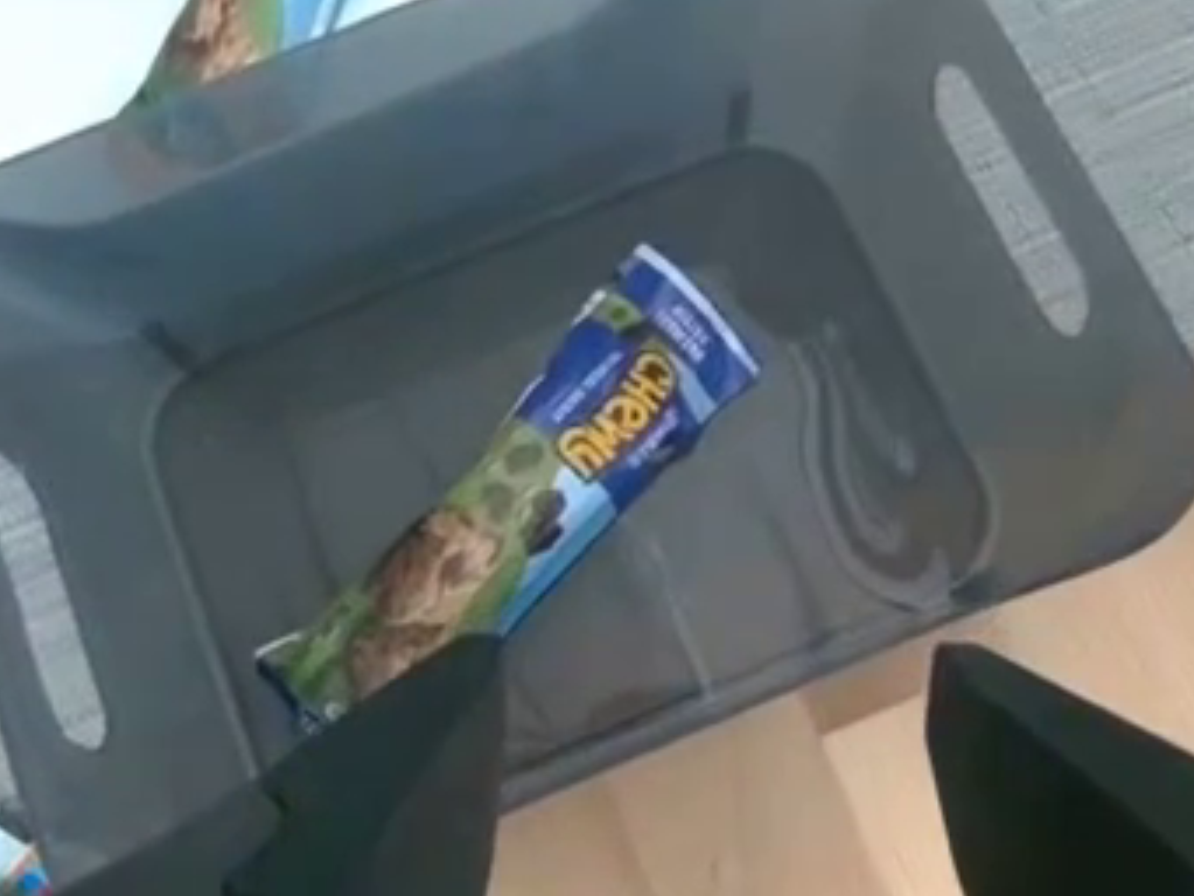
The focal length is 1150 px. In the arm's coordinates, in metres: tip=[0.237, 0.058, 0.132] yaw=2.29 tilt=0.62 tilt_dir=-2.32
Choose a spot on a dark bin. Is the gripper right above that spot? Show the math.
Dark bin: at (702, 554)
Going straight down, the gripper lands at: (703, 782)
Error right in the image ≈ 0.000 m
Error up in the image ≈ 0.049 m
Image right, in the arm's axes = (cos(yaw), sin(yaw)) = (cos(2.29), sin(2.29)) = (-0.659, 0.752)
Image up, in the arm's axes = (-sin(yaw), cos(yaw)) = (-0.752, -0.659)
Move = error right × image right + error up × image up = 0.000 × (-0.659, 0.752) + 0.049 × (-0.752, -0.659) = (-0.037, -0.032) m
Goal = tip + move = (0.237, 0.058) + (-0.037, -0.032) = (0.200, 0.026) m
Distance to move = √((-0.037)² + (-0.032)²) = 0.049 m
Lined up (within 0.02 m)? 0.049 ≥ 0.02, so no
